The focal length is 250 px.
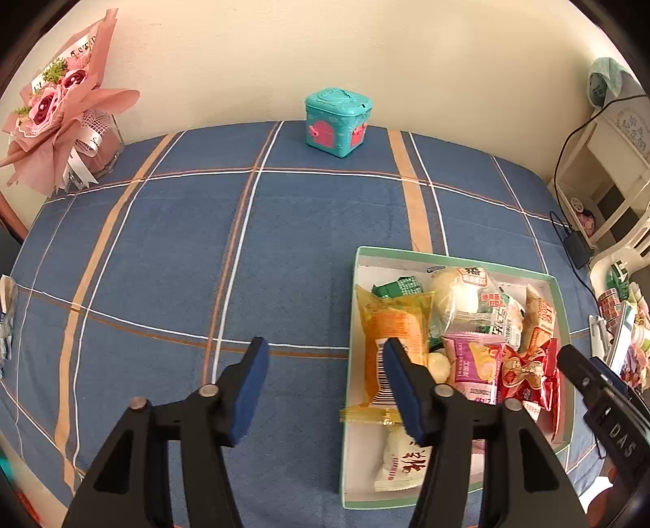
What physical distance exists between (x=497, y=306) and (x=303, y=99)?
45.6cm

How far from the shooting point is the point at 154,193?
0.965ft

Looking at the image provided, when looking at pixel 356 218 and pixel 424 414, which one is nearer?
pixel 424 414

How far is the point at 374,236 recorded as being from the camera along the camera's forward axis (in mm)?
274

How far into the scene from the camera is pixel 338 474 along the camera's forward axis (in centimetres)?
16.4

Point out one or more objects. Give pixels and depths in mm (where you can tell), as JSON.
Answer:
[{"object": "bouquet", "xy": [61, 101]}, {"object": "orange packet", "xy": [392, 325], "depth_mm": 162}, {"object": "teal toy box", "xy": [337, 120], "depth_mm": 282}]

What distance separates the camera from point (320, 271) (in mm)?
251

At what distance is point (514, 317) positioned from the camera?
210 mm

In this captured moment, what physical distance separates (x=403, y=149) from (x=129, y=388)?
504mm

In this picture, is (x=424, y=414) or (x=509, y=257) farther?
(x=509, y=257)

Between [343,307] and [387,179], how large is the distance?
0.196 meters

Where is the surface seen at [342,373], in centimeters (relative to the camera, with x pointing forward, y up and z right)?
(20.8, -8.3, 1.6)

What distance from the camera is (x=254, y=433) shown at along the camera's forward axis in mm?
178

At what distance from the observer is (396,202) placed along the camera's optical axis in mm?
298

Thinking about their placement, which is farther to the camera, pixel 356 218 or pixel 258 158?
pixel 258 158

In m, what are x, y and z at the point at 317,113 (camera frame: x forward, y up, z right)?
(0.287, 0.226, -0.008)

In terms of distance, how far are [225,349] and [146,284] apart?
128 millimetres

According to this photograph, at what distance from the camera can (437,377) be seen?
0.548 ft
